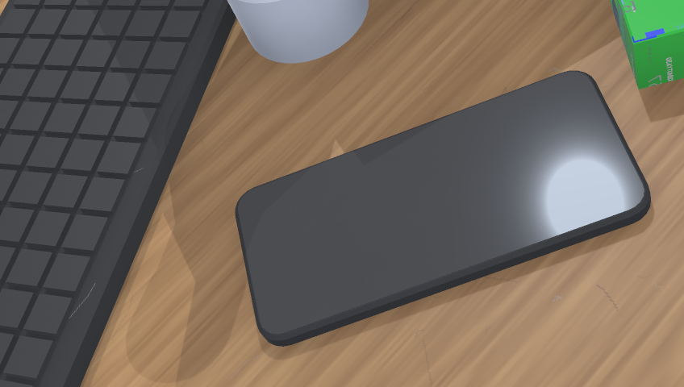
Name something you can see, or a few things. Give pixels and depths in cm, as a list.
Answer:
- phone (437, 207): 41.3 cm

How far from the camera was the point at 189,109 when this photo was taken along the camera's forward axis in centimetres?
48.3

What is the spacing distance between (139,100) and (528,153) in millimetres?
177

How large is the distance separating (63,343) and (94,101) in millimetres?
123

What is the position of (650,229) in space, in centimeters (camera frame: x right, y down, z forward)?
(11.2, 1.3, 39.1)

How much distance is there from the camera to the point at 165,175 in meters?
0.469

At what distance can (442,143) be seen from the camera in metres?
0.430

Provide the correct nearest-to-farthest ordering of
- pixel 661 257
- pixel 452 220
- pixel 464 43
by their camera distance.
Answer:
pixel 661 257, pixel 452 220, pixel 464 43

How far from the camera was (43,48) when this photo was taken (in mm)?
521

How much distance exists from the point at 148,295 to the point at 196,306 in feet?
0.077

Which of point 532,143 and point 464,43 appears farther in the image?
point 464,43

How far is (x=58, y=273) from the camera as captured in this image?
43.9 cm

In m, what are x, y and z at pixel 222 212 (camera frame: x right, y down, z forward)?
(-0.050, 0.008, 0.454)

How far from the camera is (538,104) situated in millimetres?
426

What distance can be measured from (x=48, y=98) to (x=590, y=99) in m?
0.247

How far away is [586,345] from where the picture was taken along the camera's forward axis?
373 millimetres

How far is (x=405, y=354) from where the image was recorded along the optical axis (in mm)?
392

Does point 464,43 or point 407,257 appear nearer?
point 407,257
